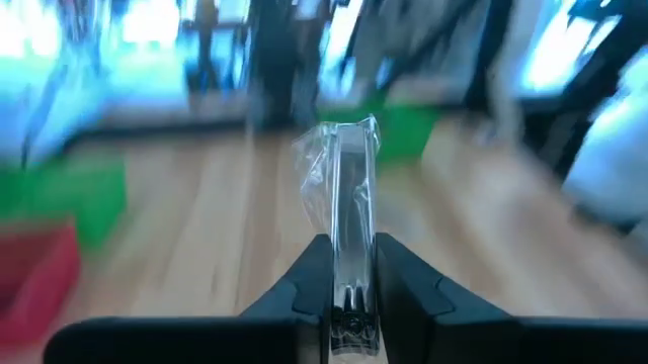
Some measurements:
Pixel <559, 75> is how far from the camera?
604 mm.
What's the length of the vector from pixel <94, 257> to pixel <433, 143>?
486 mm.
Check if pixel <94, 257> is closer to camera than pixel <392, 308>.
Nope.
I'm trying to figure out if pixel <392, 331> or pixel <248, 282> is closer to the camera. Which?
Pixel <392, 331>.
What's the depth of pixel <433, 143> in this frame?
531 mm.
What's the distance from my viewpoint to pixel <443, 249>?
347 mm.
